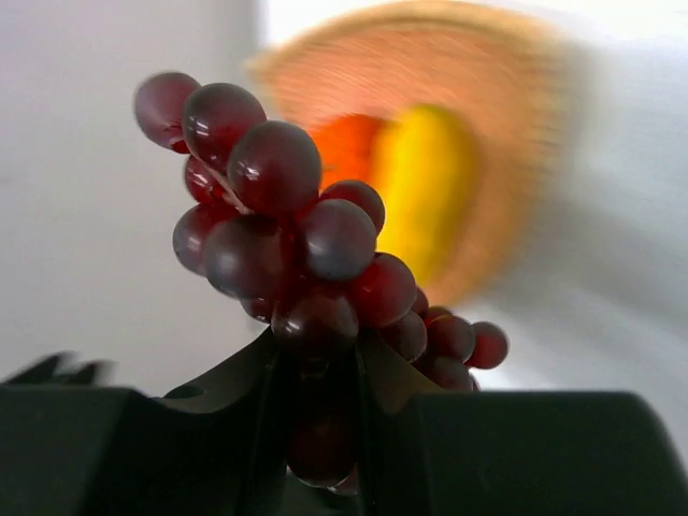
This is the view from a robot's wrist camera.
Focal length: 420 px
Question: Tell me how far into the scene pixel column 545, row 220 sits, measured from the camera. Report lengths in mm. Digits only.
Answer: 230

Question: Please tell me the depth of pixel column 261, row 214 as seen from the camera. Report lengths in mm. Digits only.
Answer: 94

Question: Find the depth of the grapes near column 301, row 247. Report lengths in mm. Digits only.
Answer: 96

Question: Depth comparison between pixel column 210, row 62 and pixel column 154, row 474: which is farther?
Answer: pixel column 210, row 62

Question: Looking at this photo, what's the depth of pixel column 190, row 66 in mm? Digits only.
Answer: 429

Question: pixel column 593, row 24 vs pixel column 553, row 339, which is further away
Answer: pixel column 553, row 339

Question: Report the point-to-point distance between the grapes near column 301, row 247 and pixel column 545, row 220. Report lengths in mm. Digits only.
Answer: 181

